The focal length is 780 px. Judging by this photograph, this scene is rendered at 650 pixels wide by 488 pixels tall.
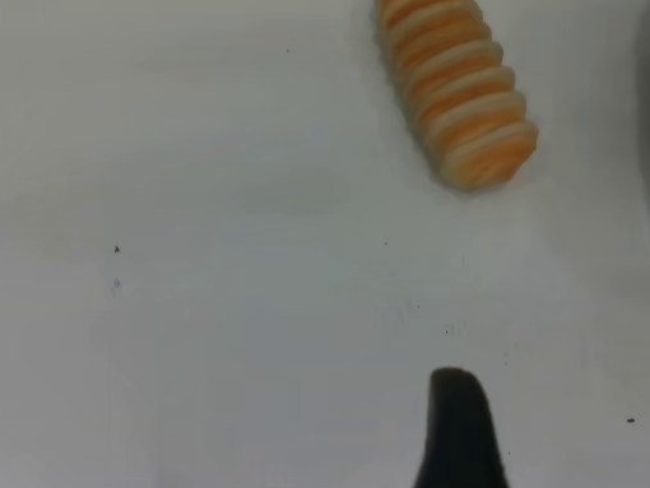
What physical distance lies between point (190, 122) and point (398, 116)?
12.8 centimetres

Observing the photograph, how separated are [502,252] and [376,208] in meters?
0.08

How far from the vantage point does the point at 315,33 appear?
0.51 metres

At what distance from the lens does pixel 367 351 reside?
1.427 ft

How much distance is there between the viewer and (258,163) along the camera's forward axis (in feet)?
1.55

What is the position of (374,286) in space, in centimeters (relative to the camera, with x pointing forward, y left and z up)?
(44.8, -2.8, -2.4)

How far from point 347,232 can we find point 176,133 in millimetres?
121

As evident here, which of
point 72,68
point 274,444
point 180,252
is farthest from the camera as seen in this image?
point 72,68

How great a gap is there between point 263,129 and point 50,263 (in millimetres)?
147

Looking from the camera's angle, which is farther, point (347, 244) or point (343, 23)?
point (343, 23)

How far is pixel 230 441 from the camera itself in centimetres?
41.6

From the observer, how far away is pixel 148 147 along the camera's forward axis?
1.553 feet

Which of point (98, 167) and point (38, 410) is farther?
point (98, 167)

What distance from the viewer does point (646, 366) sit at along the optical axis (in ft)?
1.43

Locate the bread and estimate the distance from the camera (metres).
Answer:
(456, 75), 0.451 metres

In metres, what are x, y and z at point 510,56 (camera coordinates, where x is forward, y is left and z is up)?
(0.504, -0.119, 0.121)

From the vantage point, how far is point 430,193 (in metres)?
0.47

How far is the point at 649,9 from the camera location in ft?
1.71
